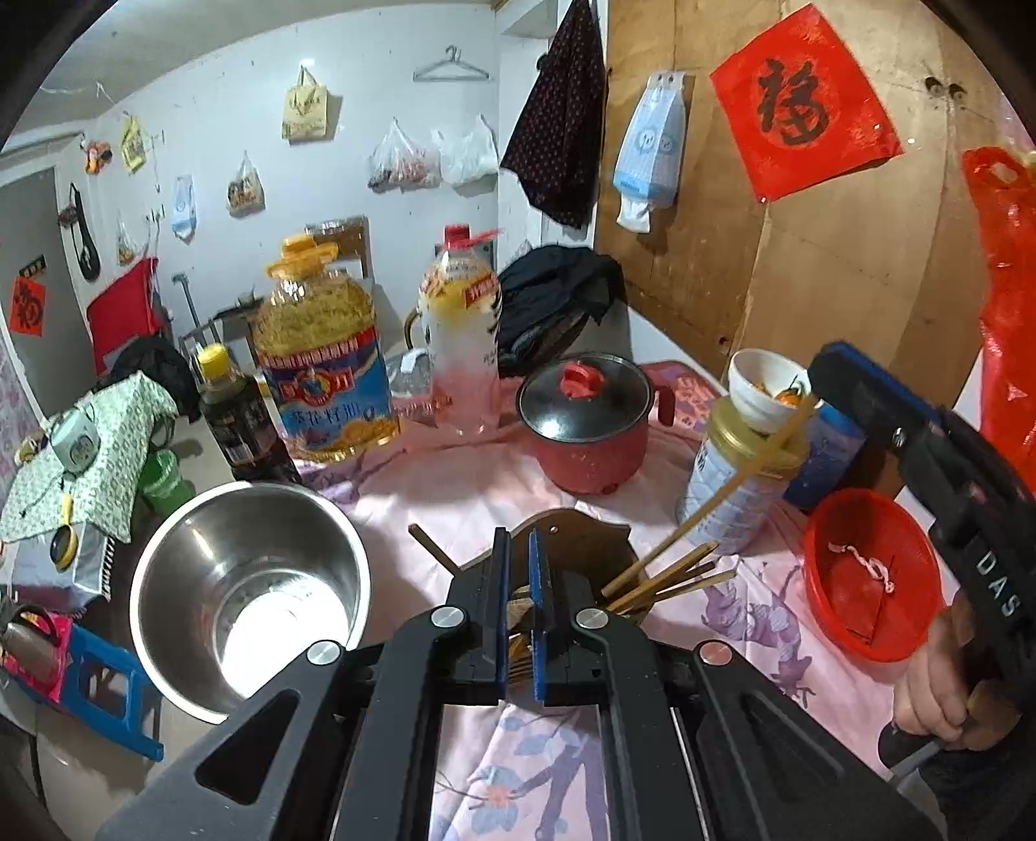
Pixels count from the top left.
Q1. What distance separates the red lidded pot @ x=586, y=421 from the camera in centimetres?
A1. 44.9

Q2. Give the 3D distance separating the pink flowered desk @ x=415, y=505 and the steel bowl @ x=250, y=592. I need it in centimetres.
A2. 25.4

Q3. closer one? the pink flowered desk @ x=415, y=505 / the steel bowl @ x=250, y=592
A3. steel bowl

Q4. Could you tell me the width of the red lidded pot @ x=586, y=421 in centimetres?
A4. 16.0

